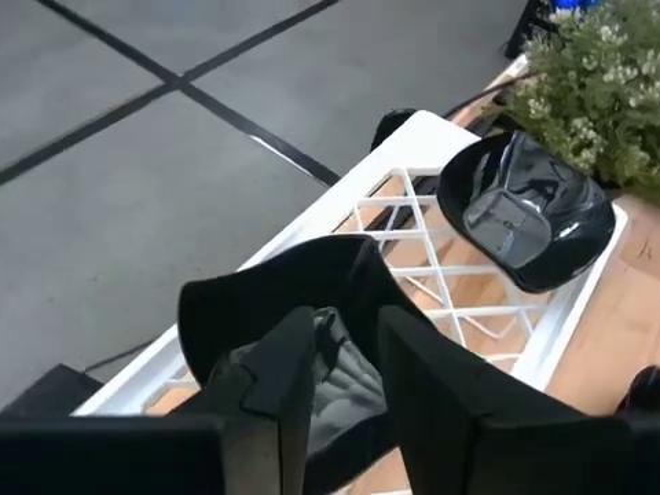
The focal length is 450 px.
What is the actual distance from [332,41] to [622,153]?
6.965 ft

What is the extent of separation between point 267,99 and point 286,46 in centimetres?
43.9

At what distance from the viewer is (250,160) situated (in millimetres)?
1681

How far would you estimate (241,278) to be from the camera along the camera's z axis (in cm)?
16.2

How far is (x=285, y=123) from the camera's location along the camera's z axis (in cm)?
181.0

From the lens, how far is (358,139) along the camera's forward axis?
1792mm

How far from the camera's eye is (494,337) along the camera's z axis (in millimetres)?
368

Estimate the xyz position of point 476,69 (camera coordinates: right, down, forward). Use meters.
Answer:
(0.705, -0.861, 2.190)

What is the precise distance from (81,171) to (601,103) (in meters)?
1.68

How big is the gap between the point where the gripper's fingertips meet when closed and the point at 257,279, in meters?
0.06

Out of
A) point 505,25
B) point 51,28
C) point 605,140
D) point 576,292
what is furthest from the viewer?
point 505,25

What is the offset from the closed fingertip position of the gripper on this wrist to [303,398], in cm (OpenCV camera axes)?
(-0.9, 0.6, -3.2)

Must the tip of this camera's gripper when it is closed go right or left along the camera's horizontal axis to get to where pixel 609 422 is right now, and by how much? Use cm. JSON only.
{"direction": "right", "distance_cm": 1.9}

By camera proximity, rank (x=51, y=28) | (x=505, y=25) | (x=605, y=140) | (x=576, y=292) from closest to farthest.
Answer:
(x=576, y=292) < (x=605, y=140) < (x=51, y=28) < (x=505, y=25)

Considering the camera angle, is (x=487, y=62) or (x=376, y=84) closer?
(x=376, y=84)

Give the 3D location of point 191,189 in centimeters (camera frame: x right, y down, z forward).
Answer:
(-49.4, -20.8, 156.9)

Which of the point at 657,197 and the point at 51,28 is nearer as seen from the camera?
the point at 657,197

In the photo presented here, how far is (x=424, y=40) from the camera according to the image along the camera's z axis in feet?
7.57

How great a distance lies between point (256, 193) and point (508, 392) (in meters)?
1.56

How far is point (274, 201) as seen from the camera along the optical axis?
156.6 cm

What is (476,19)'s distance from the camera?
8.179 feet

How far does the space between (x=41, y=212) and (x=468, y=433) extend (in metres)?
1.72

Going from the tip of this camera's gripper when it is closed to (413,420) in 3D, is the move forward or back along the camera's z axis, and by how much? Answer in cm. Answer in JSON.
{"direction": "back", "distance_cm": 2.7}

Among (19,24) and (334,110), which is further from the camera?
(19,24)

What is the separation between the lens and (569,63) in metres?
0.33

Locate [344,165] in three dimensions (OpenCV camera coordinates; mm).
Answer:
(52, -309, 1696)

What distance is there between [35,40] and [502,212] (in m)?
2.53
